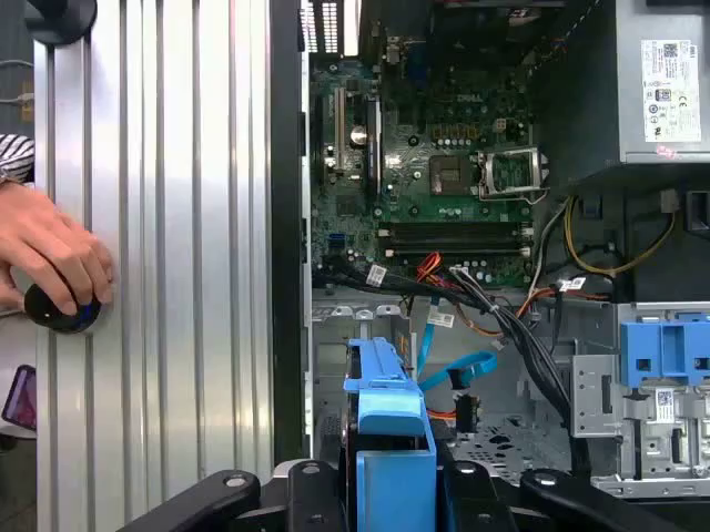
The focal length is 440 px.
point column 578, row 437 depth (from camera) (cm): 32.0
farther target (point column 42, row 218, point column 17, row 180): point column 17, row 180
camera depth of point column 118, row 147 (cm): 47.6
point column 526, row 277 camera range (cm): 46.5
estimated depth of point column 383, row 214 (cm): 46.4
